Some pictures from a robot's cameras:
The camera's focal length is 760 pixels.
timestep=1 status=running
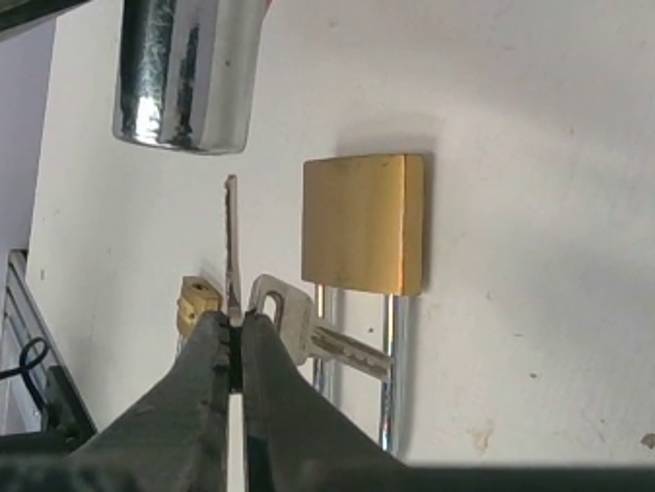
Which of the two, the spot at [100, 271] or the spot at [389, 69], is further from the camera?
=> the spot at [100, 271]
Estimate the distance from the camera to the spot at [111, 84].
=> about 50.1 centimetres
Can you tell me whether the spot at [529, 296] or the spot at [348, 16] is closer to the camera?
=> the spot at [529, 296]
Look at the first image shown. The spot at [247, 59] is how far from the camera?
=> about 12.8 centimetres
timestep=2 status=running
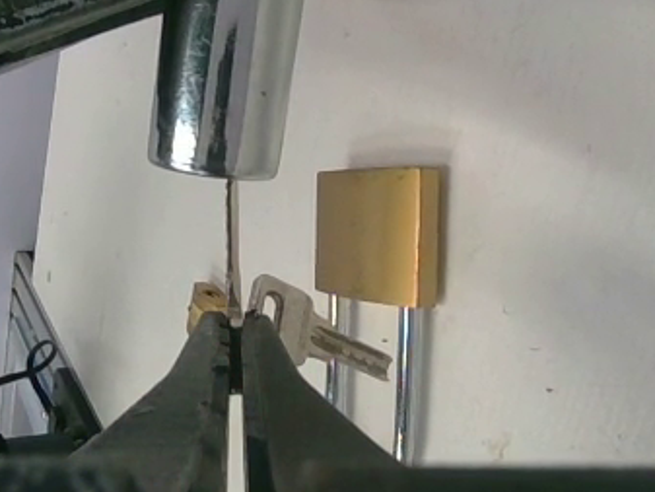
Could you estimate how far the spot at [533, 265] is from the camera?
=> about 22.1 centimetres
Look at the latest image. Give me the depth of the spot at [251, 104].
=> about 12.9 centimetres
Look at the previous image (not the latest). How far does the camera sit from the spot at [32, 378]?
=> about 64.8 centimetres
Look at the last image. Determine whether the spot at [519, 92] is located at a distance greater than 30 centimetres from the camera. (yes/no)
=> no
